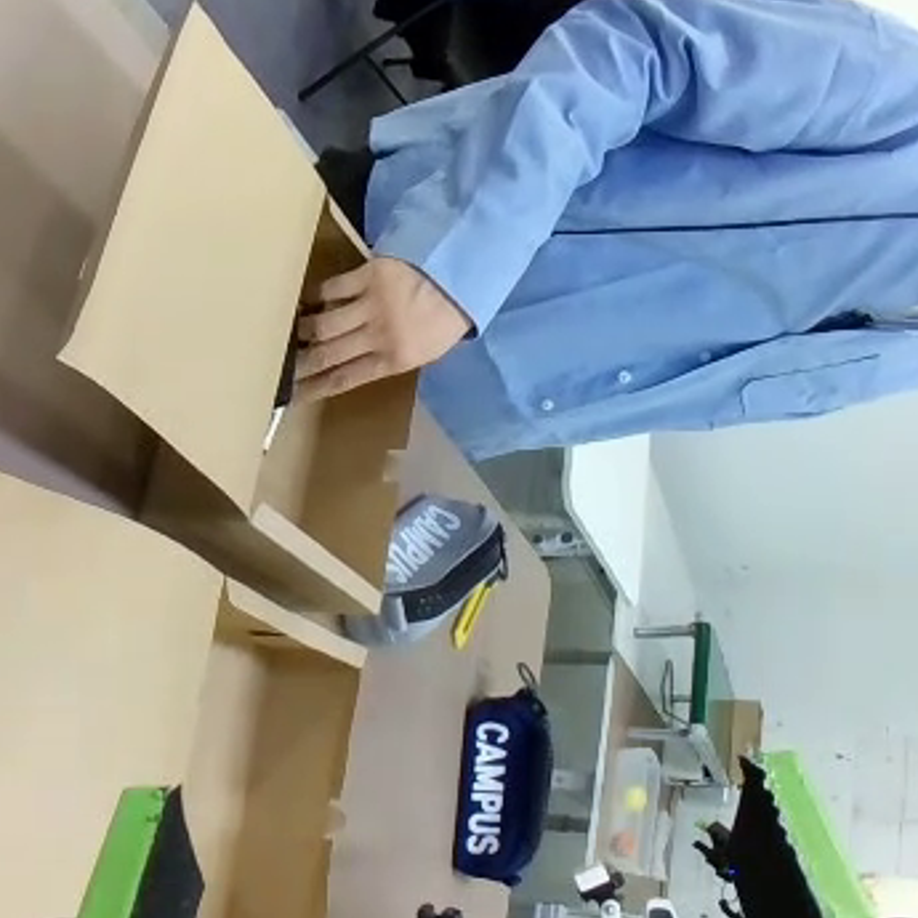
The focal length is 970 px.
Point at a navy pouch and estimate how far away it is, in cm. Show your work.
Location: (496, 788)
Endpoints: (495, 880), (512, 695)
Size in the image = √((512 - 495)² + (880 - 695)²) = 186 px
True size ≈ 21.8 cm
Distance = focal length · true size / size in the image = 970 · 21.8 / 186 = 113.7 cm
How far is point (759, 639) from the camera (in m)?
3.543
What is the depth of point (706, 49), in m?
0.667
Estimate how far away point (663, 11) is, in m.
0.666
